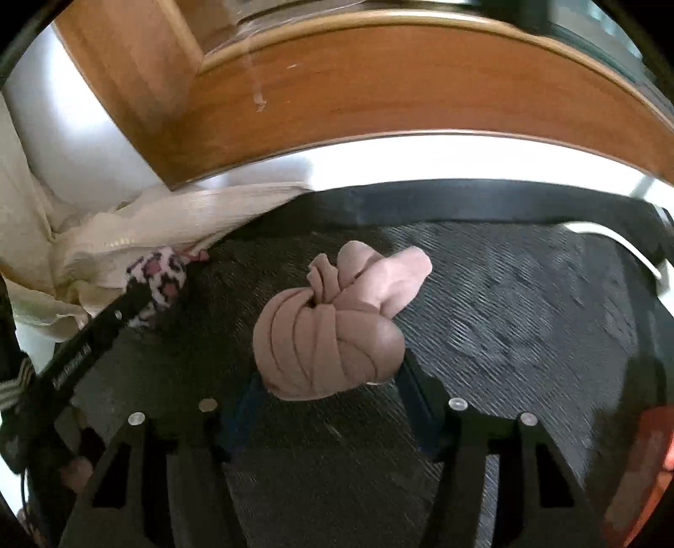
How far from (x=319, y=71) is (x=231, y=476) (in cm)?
30.7

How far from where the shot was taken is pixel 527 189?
0.613ft

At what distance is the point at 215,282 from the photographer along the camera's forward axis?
0.213 metres

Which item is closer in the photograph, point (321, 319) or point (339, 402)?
point (321, 319)

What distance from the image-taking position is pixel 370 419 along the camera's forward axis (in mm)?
147

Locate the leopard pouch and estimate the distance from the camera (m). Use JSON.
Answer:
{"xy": [157, 272], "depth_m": 0.162}

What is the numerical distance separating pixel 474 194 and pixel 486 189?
0.056ft

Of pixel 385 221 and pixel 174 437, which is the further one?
pixel 385 221

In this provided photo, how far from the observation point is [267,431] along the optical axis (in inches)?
6.13

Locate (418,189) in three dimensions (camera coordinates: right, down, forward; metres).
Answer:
(0.077, -0.087, 0.210)

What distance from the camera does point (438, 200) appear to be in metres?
0.199

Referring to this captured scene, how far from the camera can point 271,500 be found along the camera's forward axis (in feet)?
0.434

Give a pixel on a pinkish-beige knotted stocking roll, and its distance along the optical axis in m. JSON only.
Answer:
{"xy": [332, 332], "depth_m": 0.090}

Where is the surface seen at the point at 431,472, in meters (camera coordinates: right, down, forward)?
(0.063, 0.117, 0.123)

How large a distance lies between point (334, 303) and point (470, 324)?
0.352 feet

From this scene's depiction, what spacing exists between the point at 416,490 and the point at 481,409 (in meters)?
0.067

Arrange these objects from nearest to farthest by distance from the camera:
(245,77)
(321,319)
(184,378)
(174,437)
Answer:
(174,437)
(321,319)
(245,77)
(184,378)

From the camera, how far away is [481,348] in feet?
0.486

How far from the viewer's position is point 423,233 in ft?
0.618
